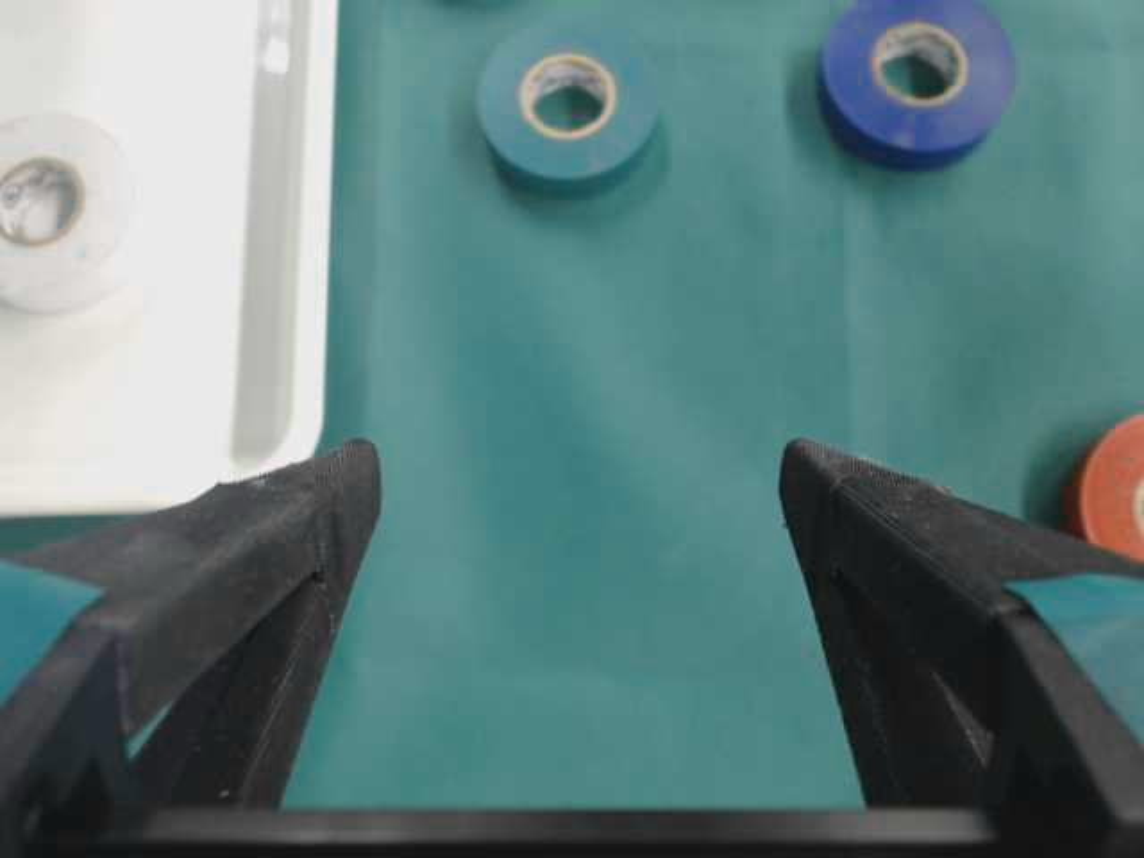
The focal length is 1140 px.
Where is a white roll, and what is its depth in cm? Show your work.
Location: (65, 177)
Edges: (67, 115), (67, 310)
Size in pixels = 310 - 115 = 195 px
Physical size: about 7.7 cm
Distance from the camera = focal length * physical size / size in pixels = 1140 * 7.7 / 195 = 45.0 cm
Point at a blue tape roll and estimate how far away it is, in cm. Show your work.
Location: (903, 133)
Edges: (821, 84), (1014, 84)
Size in pixels = 1014 - 821 = 193 px
Physical size: about 7.6 cm
Distance from the camera = focal length * physical size / size in pixels = 1140 * 7.6 / 193 = 44.9 cm
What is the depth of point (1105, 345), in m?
0.435
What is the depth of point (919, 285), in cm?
44.3
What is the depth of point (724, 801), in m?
0.394
